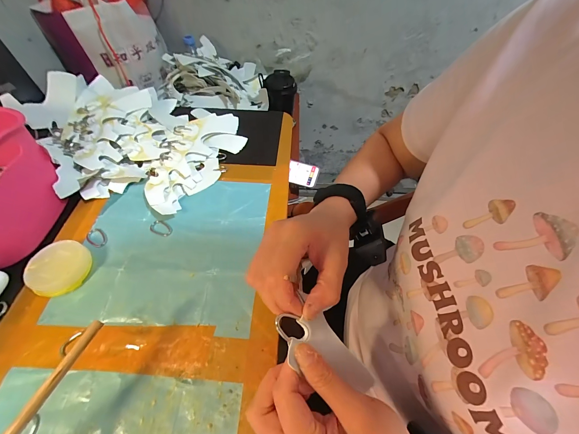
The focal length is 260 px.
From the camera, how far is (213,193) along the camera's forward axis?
416mm

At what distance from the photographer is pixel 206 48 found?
2.757 ft

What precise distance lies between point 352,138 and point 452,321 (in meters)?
1.057

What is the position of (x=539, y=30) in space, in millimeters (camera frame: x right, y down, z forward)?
(167, -125, 174)

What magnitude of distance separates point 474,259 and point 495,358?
6.8 centimetres

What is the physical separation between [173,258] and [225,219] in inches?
3.48

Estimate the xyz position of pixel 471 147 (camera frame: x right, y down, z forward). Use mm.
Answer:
(154, -59, 221)

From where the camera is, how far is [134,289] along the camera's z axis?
32.0 cm

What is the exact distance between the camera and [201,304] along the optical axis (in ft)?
1.038

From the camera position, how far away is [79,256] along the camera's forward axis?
0.324 m

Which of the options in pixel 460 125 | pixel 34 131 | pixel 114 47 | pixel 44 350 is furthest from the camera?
pixel 114 47

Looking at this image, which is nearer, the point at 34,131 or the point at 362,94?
the point at 34,131

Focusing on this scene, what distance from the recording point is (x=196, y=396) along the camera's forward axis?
26.3 centimetres

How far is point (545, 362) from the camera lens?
0.494ft

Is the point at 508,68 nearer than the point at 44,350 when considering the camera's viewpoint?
Yes

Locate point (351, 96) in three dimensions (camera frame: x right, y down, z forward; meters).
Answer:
(0.230, -0.447, 0.969)

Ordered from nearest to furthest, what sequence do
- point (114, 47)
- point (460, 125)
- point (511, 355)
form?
point (511, 355) → point (460, 125) → point (114, 47)

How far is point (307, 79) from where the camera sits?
3.149ft

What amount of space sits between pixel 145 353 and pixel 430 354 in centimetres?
28.0

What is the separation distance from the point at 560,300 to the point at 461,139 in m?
0.142

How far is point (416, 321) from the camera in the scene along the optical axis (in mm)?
229

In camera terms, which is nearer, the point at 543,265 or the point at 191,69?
the point at 543,265

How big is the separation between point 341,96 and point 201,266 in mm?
898
